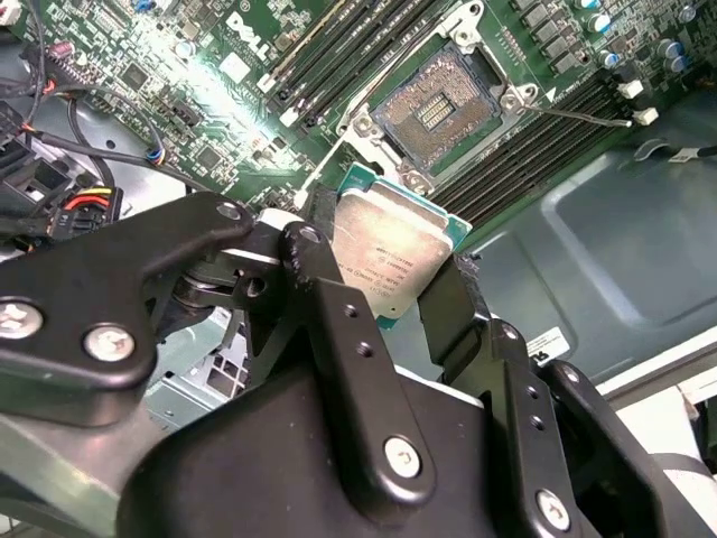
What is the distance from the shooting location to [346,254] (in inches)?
5.82

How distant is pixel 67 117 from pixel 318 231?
0.23m

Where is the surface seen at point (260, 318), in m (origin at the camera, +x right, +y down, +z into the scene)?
(-0.024, 0.013, 0.111)

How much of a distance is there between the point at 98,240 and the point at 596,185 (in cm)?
27.3

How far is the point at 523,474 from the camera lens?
71 mm

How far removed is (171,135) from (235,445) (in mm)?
251

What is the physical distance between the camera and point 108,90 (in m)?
0.25

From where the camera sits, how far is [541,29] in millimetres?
231

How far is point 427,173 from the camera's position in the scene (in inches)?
10.97

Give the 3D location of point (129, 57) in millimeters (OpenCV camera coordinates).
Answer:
(-127, -116, 244)

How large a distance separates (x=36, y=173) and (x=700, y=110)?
0.35 m

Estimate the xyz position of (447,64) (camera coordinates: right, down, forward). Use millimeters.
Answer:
(50, -112, 244)

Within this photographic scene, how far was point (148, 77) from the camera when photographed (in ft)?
0.82

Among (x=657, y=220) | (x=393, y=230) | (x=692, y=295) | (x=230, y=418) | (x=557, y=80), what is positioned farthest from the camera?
(x=557, y=80)

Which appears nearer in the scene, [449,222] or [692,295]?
[449,222]

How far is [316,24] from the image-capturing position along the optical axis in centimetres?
23.3

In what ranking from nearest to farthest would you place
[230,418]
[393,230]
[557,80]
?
[230,418] → [393,230] → [557,80]

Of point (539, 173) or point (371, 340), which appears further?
point (539, 173)

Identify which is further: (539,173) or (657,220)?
(539,173)

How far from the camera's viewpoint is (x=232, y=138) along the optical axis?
0.27m

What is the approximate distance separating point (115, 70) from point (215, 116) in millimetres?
58

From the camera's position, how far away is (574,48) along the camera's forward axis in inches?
9.46

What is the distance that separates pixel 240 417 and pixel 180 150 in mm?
247
